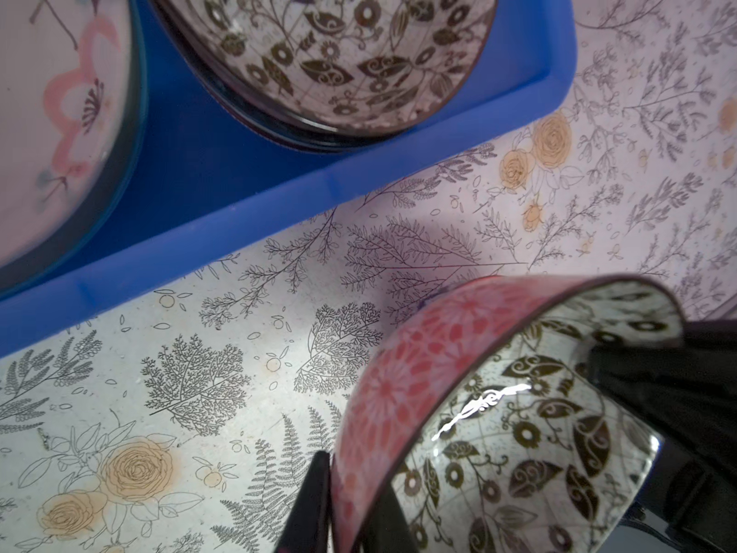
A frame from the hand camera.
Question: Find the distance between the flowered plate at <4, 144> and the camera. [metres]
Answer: From the viewpoint of this photo, the flowered plate at <4, 144> is 0.112 metres away.

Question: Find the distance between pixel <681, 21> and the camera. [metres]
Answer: From the viewpoint of this photo, pixel <681, 21> is 0.288 metres away.

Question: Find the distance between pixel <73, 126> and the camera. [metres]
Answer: From the viewpoint of this photo, pixel <73, 126> is 0.116 metres away.

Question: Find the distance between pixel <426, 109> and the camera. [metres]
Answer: From the viewpoint of this photo, pixel <426, 109> is 0.106 metres away.

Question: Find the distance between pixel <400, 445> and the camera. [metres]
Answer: From the viewpoint of this photo, pixel <400, 445> is 0.062 metres away.

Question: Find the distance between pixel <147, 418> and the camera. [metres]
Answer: From the viewpoint of this photo, pixel <147, 418> is 0.174 metres away.

